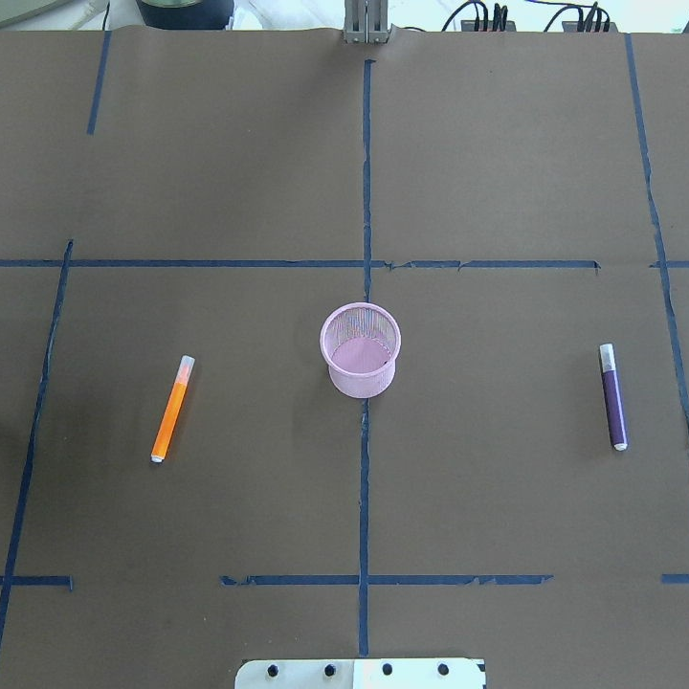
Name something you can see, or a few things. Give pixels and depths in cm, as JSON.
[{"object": "aluminium frame post", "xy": [366, 21], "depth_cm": 98.9}, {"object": "purple highlighter pen", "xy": [614, 407], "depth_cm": 82.4}, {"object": "blue pot with lid", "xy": [170, 14], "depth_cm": 109.6}]
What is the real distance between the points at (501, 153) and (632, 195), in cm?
19.2
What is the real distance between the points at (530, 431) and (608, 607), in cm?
21.3
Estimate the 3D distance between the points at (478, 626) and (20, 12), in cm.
121.7
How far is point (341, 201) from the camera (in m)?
0.933
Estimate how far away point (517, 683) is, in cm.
71.9
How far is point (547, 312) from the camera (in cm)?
87.7
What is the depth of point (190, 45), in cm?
102.8
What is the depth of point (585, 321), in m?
0.870
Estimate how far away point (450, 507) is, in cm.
78.4
